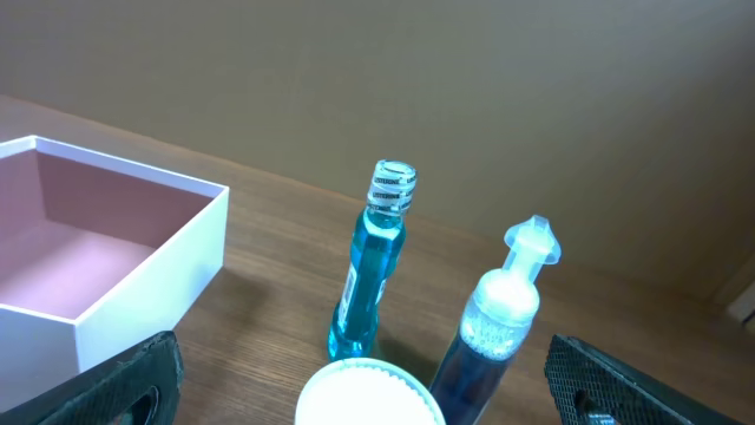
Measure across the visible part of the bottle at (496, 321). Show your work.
Physical size ≈ 4.1 cm
Edges: (466, 306), (525, 336)
Size in the image = √((525 - 466)² + (336 - 306)²) = 66 px
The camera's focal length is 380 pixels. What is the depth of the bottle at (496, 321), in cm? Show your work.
Depth = focal length · physical size / size in the image = 380 · 4.1 / 66 = 23.6 cm
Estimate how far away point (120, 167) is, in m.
0.359
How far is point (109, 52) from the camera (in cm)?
60.3
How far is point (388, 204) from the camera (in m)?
0.268
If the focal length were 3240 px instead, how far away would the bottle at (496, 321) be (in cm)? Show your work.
Depth = focal length · physical size / size in the image = 3240 · 4.1 / 66 = 201.3 cm
